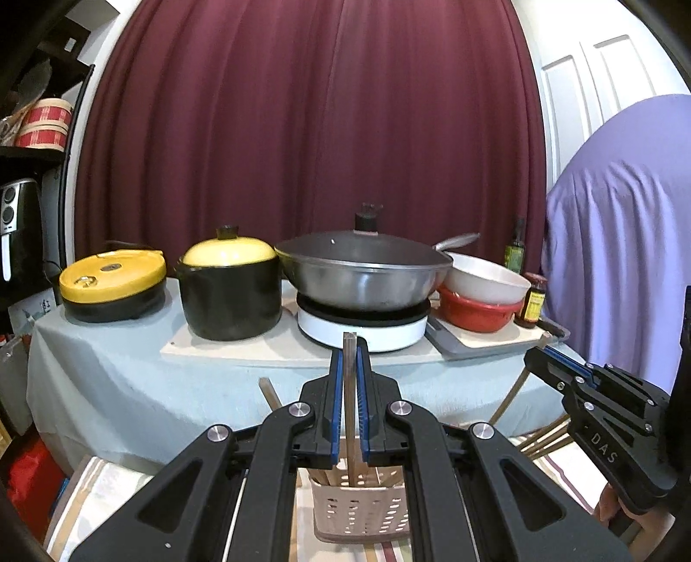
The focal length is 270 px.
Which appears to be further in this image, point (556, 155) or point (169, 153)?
point (556, 155)

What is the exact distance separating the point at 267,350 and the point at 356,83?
0.799 metres

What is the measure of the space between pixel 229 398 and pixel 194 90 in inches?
36.62

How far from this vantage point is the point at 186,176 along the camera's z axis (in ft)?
2.235

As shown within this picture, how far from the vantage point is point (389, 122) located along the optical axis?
70.7 cm

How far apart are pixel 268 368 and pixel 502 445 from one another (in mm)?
394

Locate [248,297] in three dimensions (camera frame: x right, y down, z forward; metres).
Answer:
(-0.177, 0.012, 0.446)

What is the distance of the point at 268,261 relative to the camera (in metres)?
0.456

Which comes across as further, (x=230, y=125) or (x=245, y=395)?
(x=230, y=125)

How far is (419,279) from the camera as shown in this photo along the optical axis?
0.385 metres

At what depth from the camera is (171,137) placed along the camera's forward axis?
615 millimetres

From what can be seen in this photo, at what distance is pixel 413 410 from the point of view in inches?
3.07

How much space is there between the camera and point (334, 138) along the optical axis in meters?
0.704

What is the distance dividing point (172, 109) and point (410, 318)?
38.08 inches

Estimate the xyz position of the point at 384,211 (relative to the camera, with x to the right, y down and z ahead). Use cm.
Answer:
(11.3, -25.4, 81.2)

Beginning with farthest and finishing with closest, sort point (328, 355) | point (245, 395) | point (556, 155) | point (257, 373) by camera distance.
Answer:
point (556, 155)
point (328, 355)
point (257, 373)
point (245, 395)

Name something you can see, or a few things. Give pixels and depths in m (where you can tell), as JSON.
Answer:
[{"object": "wok", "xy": [363, 272], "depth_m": 0.363}, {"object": "yellow-lidded cooker", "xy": [113, 287]}, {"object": "black pot", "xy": [230, 294], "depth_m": 0.423}, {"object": "upright wooden chopstick", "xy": [348, 410]}, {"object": "beige perforated utensil holder", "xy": [359, 510], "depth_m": 0.183}, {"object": "pale blue cloth", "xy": [129, 380], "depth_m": 0.304}]

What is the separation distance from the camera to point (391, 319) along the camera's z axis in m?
0.412
